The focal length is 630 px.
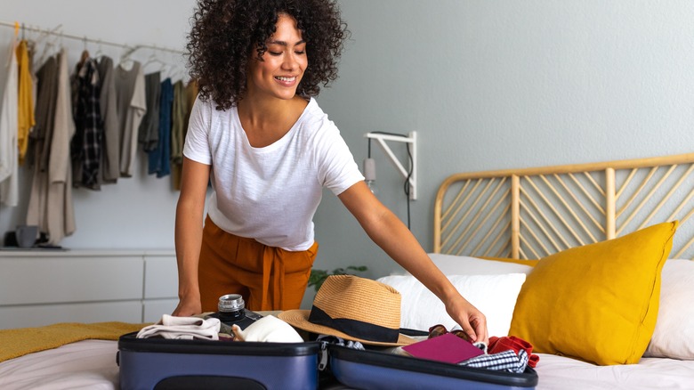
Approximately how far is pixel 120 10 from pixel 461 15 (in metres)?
2.44

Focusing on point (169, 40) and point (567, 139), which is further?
point (169, 40)

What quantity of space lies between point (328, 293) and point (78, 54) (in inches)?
134

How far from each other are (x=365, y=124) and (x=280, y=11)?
215cm

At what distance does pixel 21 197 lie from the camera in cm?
382

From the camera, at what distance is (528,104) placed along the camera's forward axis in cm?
262

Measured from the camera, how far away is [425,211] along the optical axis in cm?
314

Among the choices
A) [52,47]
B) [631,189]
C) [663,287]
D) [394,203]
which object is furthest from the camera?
[52,47]

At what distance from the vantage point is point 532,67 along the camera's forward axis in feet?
8.58

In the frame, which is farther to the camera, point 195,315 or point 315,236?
point 315,236

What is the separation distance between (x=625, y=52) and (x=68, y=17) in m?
3.37

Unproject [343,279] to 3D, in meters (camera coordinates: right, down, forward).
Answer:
(-0.01, 0.17, 1.31)

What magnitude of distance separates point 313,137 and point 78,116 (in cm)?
265

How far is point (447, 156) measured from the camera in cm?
300

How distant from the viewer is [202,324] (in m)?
1.01

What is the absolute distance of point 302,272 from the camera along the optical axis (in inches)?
74.4

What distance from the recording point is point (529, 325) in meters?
1.87

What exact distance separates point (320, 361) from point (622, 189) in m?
1.61

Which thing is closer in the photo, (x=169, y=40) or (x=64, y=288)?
(x=64, y=288)

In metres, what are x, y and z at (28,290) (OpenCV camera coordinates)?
(-1.73, 0.52, 3.42)

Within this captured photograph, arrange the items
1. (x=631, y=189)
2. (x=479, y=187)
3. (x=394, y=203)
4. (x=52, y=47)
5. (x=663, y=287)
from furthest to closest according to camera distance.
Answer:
(x=52, y=47) → (x=394, y=203) → (x=479, y=187) → (x=631, y=189) → (x=663, y=287)

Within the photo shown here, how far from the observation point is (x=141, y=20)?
4.32m

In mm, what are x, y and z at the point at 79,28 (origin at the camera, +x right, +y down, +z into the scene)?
(-1731, -1080, 4086)
